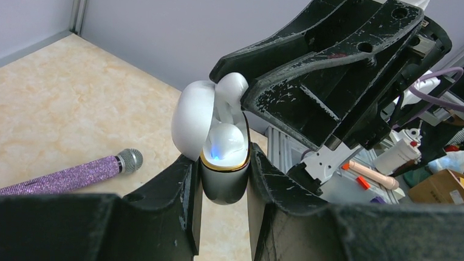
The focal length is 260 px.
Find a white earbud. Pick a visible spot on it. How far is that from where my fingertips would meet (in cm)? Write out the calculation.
Where the fingertips would meet: pixel (224, 149), depth ≈ 14.9 cm
White earbud: pixel (226, 135), depth ≈ 11.2 cm
Forward = object depth - fingertip depth = 11.2 - 14.9 = -3.7 cm
Right of the fingertips ≈ 0.1 cm
Down from the fingertips ≈ -1.1 cm
Total distance = sqrt(forward^2 + right^2 + down^2) = sqrt((-3.7)^2 + 0.1^2 + (-1.1)^2) = 3.9 cm
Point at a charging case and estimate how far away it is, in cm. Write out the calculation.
Pixel: (208, 109)
Opposite edges: (208, 81), (213, 201)
Span in the image = sqrt((213 - 208)^2 + (201 - 81)^2) = 120 px
Physical span ≈ 5.5 cm
Depth = focal length * physical span / span in the image = 260 * 5.5 / 120 = 11.9 cm
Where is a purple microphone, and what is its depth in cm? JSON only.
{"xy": [63, 181], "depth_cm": 43.8}
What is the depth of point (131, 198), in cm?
7.4
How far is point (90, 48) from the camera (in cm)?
79.0
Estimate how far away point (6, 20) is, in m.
0.58
